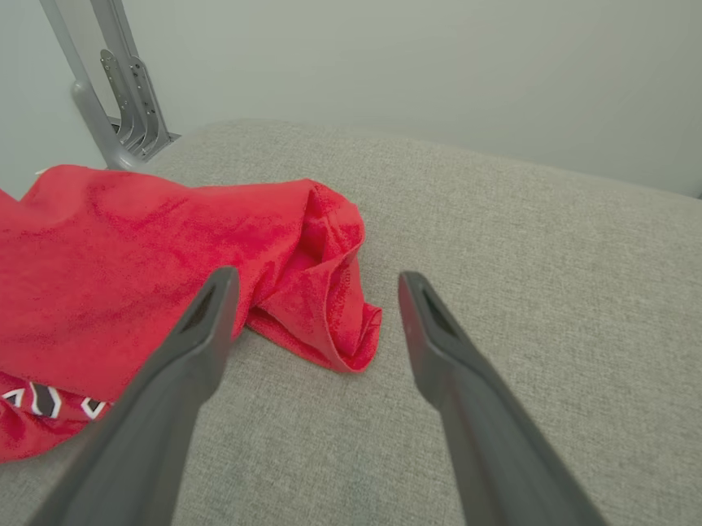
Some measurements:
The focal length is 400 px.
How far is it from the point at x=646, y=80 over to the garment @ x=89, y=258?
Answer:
Approximately 0.619 m.
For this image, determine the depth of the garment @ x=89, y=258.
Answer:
Approximately 0.154 m.
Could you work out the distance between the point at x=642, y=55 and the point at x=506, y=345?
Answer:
Approximately 0.471 m.
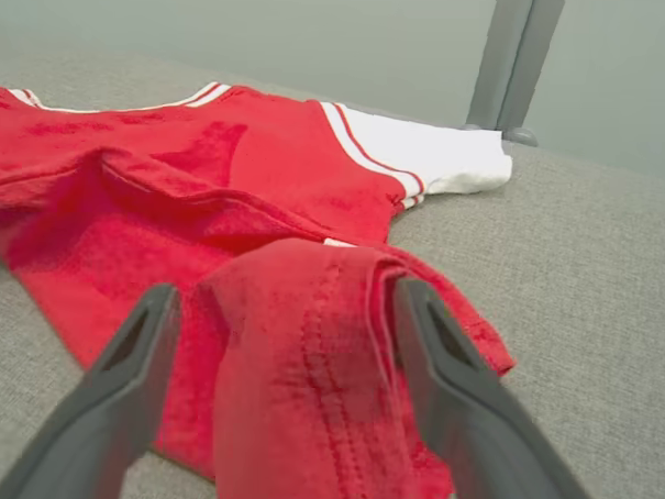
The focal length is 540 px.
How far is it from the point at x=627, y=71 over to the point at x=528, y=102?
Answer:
Approximately 0.102 m.
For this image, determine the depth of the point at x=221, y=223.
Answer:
Approximately 0.223 m.
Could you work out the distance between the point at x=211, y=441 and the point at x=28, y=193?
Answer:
Approximately 0.126 m.
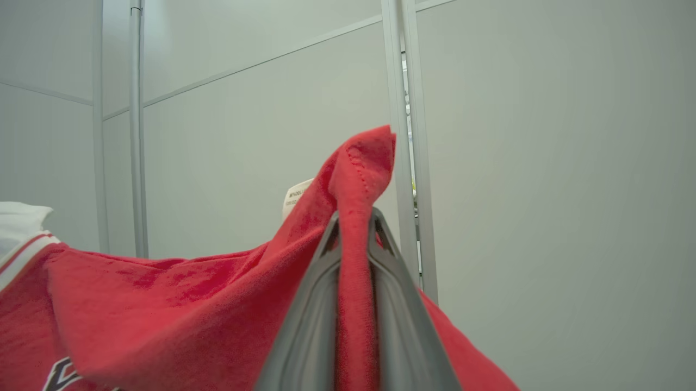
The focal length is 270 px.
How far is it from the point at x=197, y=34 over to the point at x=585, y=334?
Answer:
Approximately 1.217 m.
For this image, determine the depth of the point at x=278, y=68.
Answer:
Approximately 0.699 m.
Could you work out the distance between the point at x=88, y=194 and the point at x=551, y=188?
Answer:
Approximately 1.276 m.
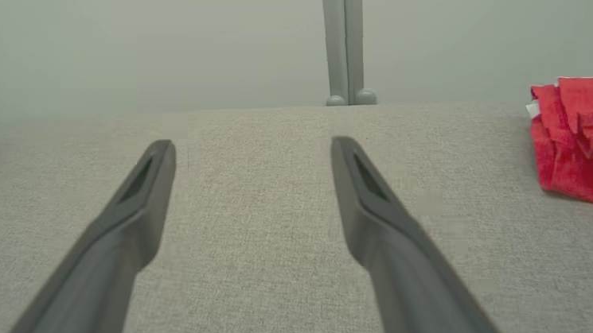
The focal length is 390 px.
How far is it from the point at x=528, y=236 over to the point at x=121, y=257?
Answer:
Approximately 0.285 m.
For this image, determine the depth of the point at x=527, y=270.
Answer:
Approximately 0.266 m.
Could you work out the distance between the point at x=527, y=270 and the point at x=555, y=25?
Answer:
Approximately 0.579 m.
